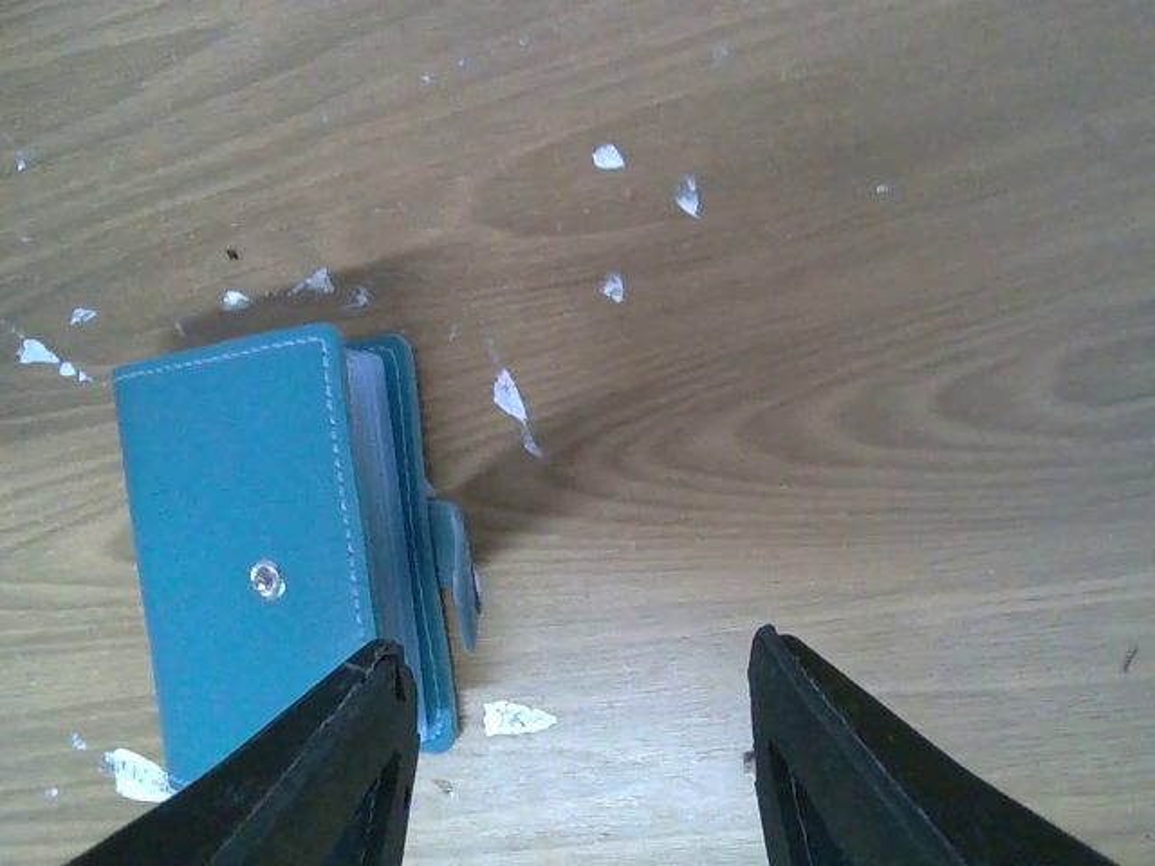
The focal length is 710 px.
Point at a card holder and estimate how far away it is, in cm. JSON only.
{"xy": [295, 540], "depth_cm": 14.8}
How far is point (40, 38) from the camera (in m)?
0.20
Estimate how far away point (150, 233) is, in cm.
19.3
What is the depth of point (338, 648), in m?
0.14
